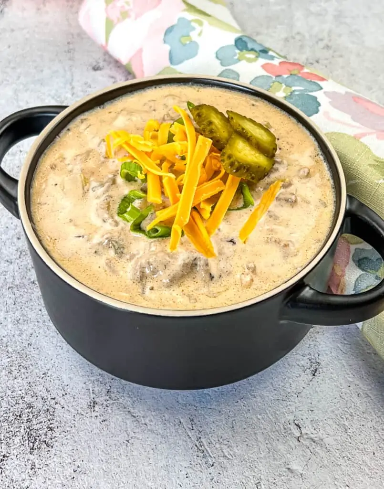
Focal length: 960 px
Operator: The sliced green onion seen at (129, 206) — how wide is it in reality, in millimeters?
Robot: 9 millimeters.
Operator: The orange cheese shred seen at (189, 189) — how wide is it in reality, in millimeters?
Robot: 5 millimeters.
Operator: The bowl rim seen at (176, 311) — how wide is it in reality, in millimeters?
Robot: 129 millimeters.
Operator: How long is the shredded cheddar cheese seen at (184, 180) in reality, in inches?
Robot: 2.8 inches.
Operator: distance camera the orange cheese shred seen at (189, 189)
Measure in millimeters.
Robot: 377 millimeters.
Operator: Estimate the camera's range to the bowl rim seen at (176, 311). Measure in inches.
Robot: 13.7 inches.
